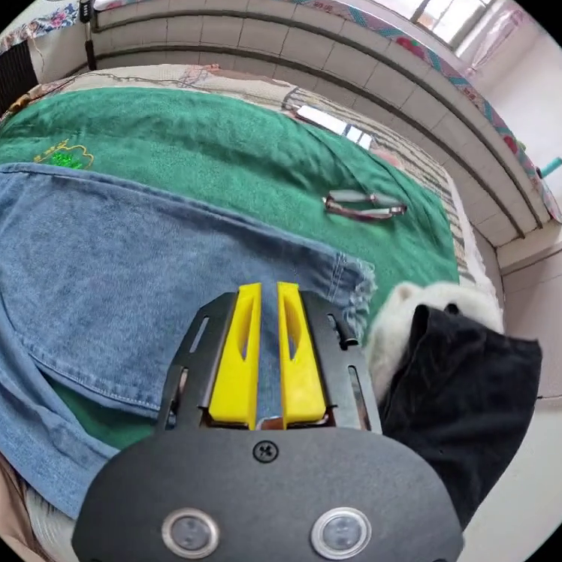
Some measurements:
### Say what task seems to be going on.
Probably handling or folding clothes

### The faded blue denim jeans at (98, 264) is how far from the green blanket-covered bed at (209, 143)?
The green blanket-covered bed at (209, 143) and the faded blue denim jeans at (98, 264) sit about 24.9 cm from each other.

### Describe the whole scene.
A black gripper with yellow fingers is held over a bed with a green cover, on which blue denim clothing is spread out. A pair of glasses lies on the cover, and a fluffy white object and a black piece of fabric are at the right. Pale tiles and part of a window are visible in the background.

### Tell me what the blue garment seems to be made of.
It seems to be made of denim.

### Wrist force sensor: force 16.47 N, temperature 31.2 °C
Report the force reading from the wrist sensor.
The wrist sensor reads a force of 16.47 N.

